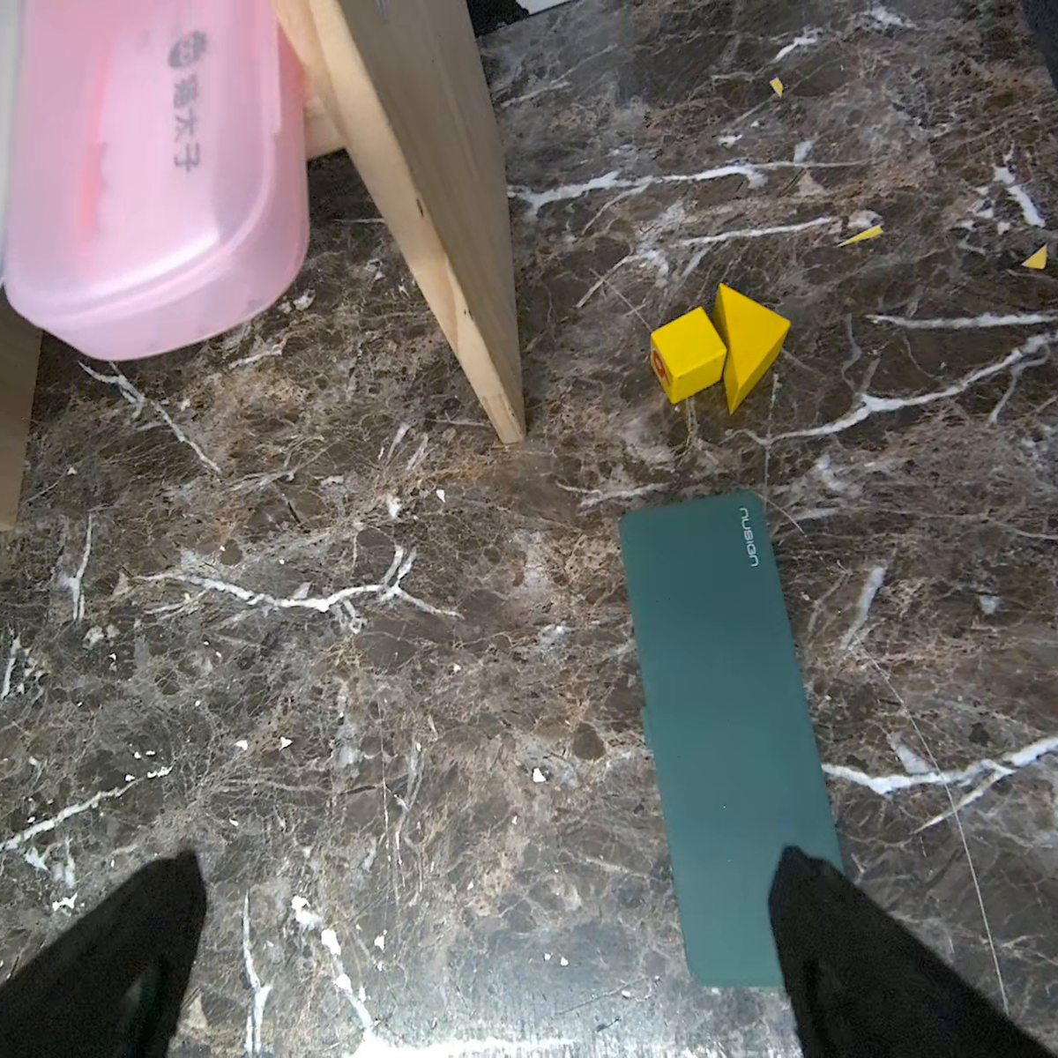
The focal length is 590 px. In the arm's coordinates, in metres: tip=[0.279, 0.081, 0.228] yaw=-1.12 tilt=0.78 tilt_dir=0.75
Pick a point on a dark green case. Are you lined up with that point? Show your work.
Dark green case: at (726, 733)
Spot straight below the gripper: (605, 775)
Gap right in the picture ≈ 0.056 m
Gap up in the picture ≈ 0.020 m
Picture right, in the arm's axes = (cos(yaw), sin(yaw)) = (cos(-1.12), sin(-1.12)) = (0.436, -0.900)
Picture up, in the arm's axes = (-sin(yaw), cos(yaw)) = (0.900, 0.436)
Move = gap right * picture right + gap up * picture up = 0.056 * (0.436, -0.900) + 0.020 * (0.900, 0.436) = (0.042, -0.042) m
Goal = tip + move = (0.279, 0.081) + (0.042, -0.042) = (0.321, 0.039) m
Length of the move = sqrt(0.042^2 + (-0.042)^2) = 0.059 m
Lined up (within 0.02 m)? 0.059 >= 0.02, so no
